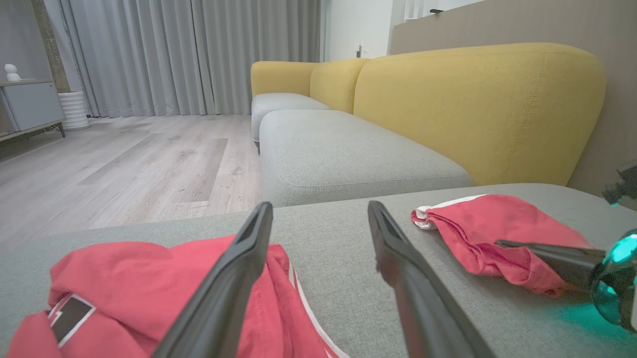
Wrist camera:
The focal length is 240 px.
Work out which of the point at column 311, row 187 and the point at column 135, row 107 is closer to the camera. -> The point at column 311, row 187
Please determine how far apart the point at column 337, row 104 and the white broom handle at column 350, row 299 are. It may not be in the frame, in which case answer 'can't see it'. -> can't see it
Locate the yellow sofa with one point. It may not be in the frame, in which case answer 'can't see it'. -> column 473, row 109
